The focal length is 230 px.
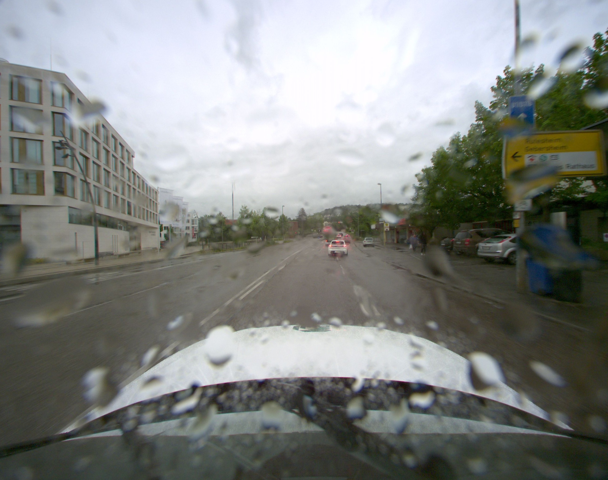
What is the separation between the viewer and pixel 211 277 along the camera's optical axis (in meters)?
9.21

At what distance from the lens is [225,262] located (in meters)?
15.4

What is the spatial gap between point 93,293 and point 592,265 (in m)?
18.4

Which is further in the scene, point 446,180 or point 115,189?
point 115,189

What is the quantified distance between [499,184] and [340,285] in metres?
5.34

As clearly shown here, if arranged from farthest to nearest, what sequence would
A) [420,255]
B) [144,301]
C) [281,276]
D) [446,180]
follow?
[446,180], [420,255], [281,276], [144,301]

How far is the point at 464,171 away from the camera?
6.59m

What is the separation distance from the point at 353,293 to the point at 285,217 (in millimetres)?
57862

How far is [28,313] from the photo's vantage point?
4996mm

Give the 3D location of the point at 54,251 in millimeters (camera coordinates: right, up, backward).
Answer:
(-28109, -1406, -25183)

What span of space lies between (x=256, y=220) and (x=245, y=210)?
213 inches

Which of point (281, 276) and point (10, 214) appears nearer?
point (281, 276)

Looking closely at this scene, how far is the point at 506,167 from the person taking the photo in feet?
19.8

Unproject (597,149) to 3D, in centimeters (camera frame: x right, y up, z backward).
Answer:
(732, 223, -576)

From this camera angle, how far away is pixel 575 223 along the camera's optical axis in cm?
1884

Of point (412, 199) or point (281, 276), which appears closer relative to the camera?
point (281, 276)

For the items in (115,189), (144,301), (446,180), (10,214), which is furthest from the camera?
(115,189)

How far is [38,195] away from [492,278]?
39736mm

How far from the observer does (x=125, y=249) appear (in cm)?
4508

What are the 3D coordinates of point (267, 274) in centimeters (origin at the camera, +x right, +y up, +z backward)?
(-176, -153, -990)

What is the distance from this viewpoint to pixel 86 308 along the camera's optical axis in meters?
5.27

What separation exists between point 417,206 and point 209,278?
27.7 m

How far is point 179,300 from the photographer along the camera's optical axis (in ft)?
19.2
